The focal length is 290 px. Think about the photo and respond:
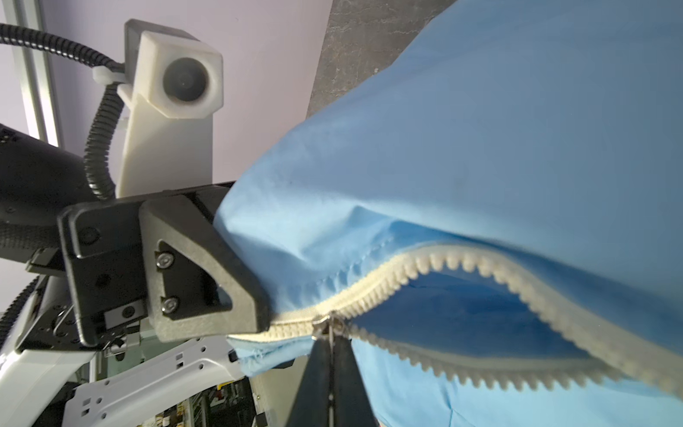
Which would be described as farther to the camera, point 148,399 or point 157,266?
point 148,399

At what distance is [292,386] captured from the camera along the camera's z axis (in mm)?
75

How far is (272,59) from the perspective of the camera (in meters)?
0.497

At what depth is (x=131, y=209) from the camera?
0.437 feet

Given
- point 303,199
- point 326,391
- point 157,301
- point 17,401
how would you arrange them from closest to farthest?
1. point 326,391
2. point 303,199
3. point 157,301
4. point 17,401

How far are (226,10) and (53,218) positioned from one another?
0.401 meters

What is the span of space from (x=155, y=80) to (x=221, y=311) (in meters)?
0.097

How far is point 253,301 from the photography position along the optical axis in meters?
0.106

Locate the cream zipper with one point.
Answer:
[473,254]

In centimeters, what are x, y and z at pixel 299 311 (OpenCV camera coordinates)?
(-1.6, 3.3, 10.7)

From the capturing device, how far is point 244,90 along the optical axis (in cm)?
50.6

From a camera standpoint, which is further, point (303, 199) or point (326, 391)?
point (303, 199)

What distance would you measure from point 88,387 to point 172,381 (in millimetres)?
98

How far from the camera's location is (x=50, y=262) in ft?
0.570

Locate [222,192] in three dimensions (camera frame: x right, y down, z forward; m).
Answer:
(-0.065, -0.011, 0.155)

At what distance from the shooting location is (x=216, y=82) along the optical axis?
0.132 metres

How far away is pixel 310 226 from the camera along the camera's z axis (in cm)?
9.7

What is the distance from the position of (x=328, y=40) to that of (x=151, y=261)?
1.379ft

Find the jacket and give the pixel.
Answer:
[539,127]
